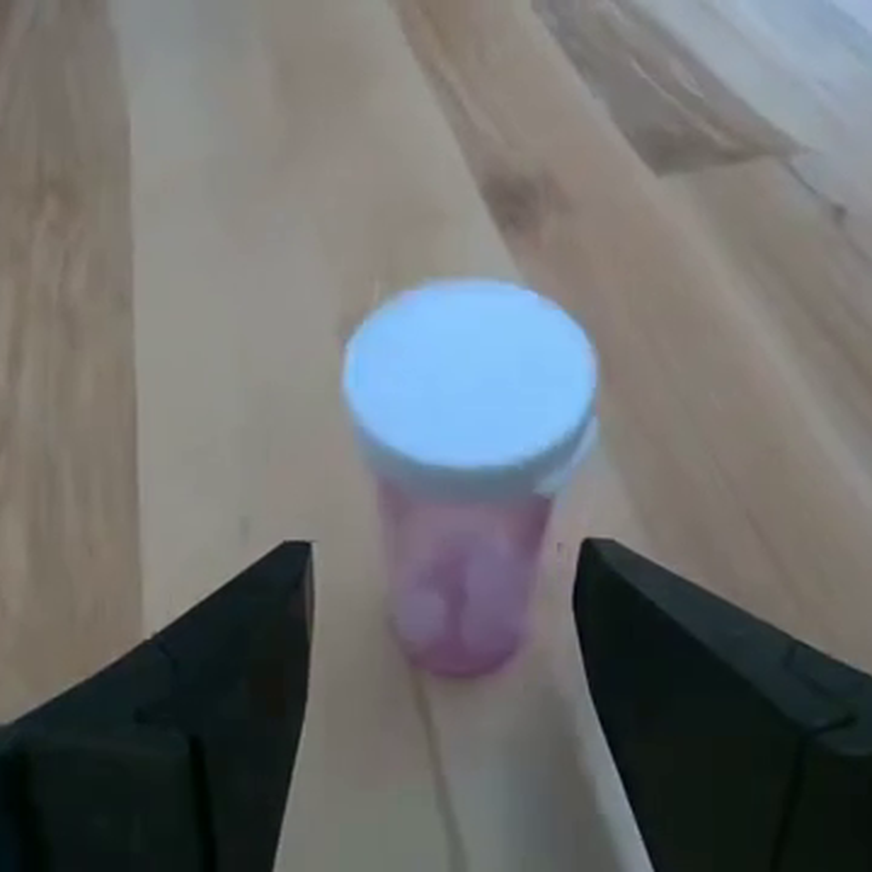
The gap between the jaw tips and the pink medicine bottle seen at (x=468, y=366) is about 3.7 cm.
